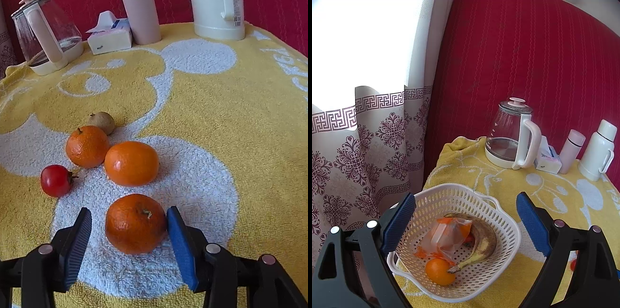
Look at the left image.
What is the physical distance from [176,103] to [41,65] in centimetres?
35.0

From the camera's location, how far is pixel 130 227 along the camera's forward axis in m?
0.102

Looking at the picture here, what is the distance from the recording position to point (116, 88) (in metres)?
0.262

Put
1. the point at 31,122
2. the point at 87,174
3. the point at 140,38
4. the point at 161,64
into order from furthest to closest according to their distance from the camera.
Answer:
1. the point at 140,38
2. the point at 161,64
3. the point at 31,122
4. the point at 87,174

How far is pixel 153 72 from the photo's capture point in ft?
0.907

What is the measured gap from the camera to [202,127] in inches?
7.49

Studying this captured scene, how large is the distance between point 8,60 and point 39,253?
1.027 metres

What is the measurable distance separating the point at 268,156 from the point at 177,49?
259 millimetres

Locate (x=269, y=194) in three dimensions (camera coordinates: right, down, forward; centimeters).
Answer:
(9.3, 3.1, 13.3)

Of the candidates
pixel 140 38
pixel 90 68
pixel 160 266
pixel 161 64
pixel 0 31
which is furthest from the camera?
pixel 0 31

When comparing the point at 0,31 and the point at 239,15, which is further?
the point at 0,31

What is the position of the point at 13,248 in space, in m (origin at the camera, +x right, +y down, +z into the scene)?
(-0.122, 0.084, 0.123)

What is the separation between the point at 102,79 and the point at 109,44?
14.5 centimetres

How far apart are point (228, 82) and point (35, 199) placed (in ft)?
0.886

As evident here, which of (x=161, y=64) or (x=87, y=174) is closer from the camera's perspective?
(x=87, y=174)

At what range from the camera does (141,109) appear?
22.2 centimetres

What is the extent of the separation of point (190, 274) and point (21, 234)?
14.8 cm

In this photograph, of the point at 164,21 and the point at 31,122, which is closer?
the point at 31,122

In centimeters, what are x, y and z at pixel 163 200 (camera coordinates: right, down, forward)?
(0.7, 3.5, 14.6)

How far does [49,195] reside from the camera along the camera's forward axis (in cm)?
15.1

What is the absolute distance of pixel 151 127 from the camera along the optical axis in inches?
7.89

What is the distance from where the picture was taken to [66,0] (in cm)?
57.0

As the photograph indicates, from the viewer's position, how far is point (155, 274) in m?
0.107
